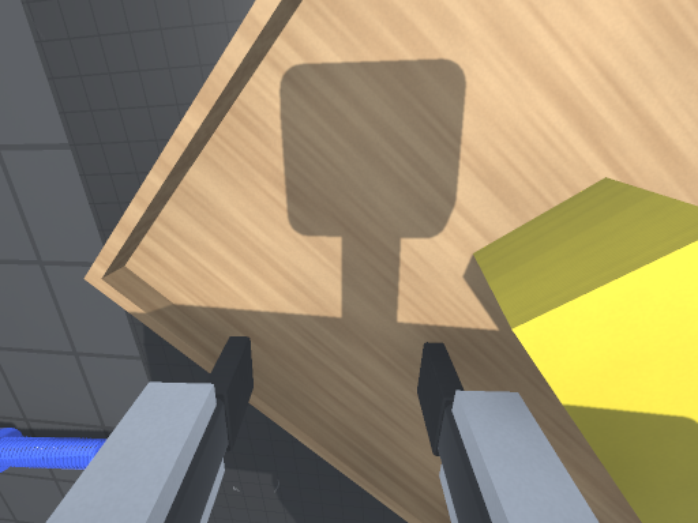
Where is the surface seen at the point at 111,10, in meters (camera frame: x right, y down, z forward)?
(-0.061, -0.064, 0.091)

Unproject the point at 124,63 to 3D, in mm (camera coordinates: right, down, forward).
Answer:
(-60, -53, 96)

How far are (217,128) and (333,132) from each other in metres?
0.032

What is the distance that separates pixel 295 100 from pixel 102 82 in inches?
2.17

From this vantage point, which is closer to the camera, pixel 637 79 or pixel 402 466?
pixel 637 79

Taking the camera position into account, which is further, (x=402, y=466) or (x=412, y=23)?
(x=402, y=466)

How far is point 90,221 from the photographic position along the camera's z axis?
4.66 inches

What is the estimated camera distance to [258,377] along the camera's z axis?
0.406 feet

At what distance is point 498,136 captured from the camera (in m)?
0.088

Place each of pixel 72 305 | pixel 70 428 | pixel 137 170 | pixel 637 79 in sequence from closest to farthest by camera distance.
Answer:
pixel 637 79 < pixel 137 170 < pixel 72 305 < pixel 70 428

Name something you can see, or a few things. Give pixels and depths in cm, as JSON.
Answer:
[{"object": "block", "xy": [615, 331], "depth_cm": 6.3}, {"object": "bolt", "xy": [45, 451], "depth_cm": 14.9}, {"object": "tray", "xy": [393, 203], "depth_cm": 9.8}]

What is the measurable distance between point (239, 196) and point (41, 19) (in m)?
0.068

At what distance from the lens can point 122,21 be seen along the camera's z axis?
0.302ft

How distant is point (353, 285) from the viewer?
10.9 centimetres

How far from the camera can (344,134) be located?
0.092m

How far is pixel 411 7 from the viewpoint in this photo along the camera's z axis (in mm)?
80

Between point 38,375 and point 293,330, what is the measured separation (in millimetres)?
119

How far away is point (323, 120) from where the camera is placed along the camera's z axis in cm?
9.2
